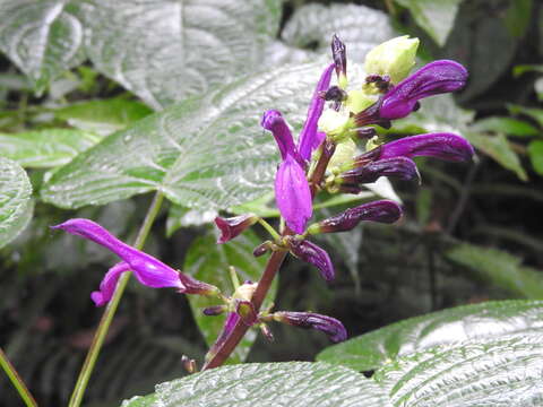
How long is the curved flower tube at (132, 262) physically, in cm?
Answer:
Estimated 3.8 centimeters.
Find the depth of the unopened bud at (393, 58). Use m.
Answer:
Estimated at 0.202 meters.
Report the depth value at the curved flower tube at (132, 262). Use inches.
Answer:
About 8.2 inches from the camera.
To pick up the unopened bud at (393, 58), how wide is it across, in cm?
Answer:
I'd estimate 0.8 centimeters.
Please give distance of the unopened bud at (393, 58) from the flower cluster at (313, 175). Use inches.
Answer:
Just about 1.1 inches.
